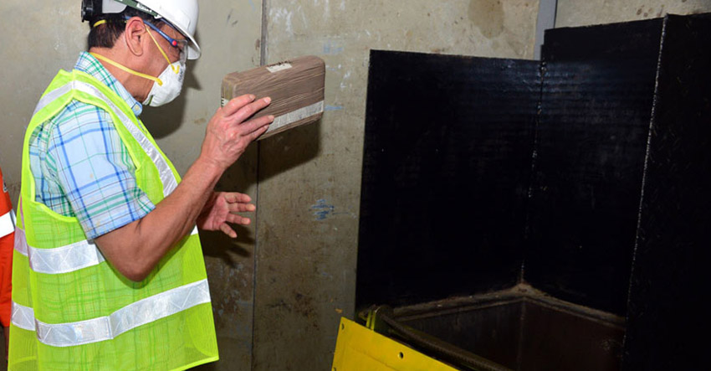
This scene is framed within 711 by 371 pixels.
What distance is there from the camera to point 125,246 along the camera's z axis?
1.01 meters

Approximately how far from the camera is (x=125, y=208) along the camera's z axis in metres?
1.00

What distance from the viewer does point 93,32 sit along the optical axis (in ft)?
3.86

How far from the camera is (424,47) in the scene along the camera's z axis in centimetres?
205

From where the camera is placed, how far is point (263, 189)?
1.93 m

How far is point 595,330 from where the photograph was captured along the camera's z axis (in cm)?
196

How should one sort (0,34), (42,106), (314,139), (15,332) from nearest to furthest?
(42,106) < (15,332) < (0,34) < (314,139)

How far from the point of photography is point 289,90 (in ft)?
4.32

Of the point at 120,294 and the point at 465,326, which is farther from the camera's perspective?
the point at 465,326

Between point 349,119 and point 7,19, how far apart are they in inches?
40.5

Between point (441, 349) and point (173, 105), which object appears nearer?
point (441, 349)

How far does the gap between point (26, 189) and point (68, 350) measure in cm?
31

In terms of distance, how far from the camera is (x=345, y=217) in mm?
2062

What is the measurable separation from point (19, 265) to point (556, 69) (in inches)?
66.0

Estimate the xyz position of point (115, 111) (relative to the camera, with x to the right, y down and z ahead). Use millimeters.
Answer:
(-437, -134, 1072)

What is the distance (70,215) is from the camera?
43.4 inches

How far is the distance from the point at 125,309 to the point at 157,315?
0.07 metres

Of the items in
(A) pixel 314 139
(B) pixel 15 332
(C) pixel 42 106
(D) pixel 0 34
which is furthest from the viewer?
(A) pixel 314 139

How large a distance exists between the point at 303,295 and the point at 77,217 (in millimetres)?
1114

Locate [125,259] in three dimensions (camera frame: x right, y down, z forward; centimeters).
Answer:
(-40, 13, 103)

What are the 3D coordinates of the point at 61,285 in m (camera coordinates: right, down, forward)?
(-0.54, 0.18, 1.09)

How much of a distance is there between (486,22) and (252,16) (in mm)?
849

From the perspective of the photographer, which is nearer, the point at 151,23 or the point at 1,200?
the point at 151,23
